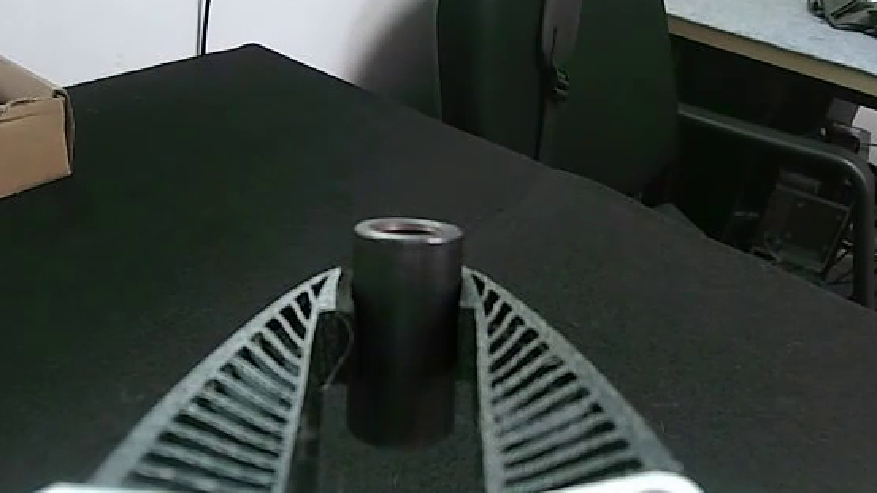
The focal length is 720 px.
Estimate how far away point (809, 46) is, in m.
1.167
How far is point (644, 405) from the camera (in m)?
0.309
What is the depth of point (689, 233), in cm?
44.5
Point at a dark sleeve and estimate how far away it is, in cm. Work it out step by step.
Pixel: (402, 324)
Endpoints: (357, 332), (457, 332)
Size in the image = 457 - 357 = 100 px
Actual size ≈ 1.8 cm
Depth = focal length × actual size / size in the image = 720 × 1.8 / 100 = 13.0 cm
